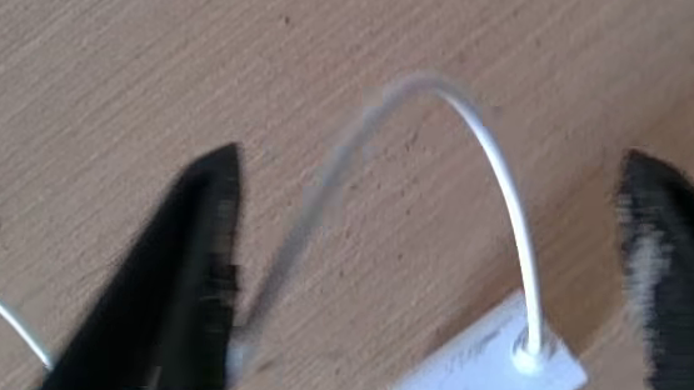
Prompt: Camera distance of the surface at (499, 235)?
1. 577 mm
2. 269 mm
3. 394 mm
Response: 2. 269 mm

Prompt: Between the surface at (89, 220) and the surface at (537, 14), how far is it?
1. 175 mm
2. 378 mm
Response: 1. 175 mm

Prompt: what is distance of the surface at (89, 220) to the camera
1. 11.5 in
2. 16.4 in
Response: 1. 11.5 in

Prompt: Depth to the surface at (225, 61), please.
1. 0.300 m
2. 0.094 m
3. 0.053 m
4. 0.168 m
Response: 1. 0.300 m

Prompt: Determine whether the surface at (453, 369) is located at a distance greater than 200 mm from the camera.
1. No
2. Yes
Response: 2. Yes

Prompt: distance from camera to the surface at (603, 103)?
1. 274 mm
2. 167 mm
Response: 1. 274 mm

